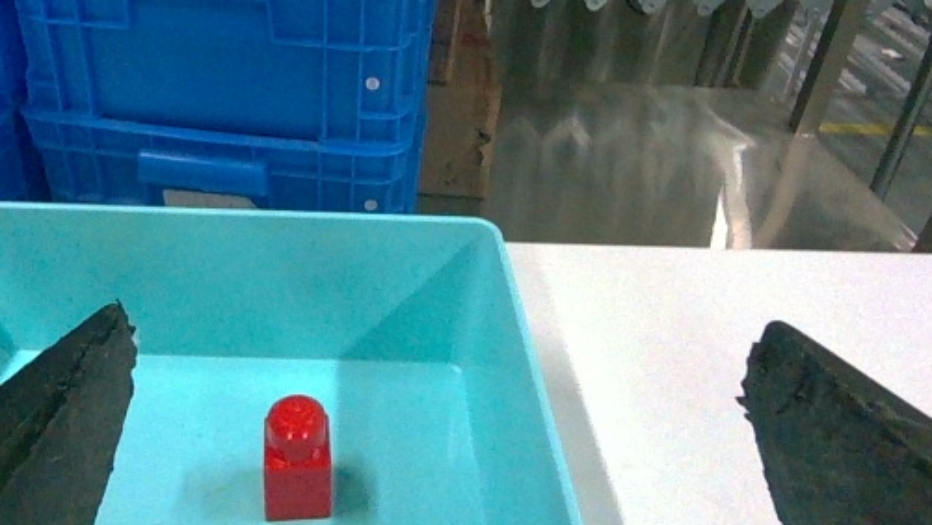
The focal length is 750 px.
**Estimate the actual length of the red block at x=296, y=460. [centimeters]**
5.9 cm

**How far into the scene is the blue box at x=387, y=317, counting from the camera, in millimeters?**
423 mm

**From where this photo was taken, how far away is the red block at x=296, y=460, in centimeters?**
33.3 cm

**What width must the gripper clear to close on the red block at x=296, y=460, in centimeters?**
2.9 cm

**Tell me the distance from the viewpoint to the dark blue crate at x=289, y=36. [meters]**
0.537 m

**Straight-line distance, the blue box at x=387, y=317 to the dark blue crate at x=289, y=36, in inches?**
8.8 in

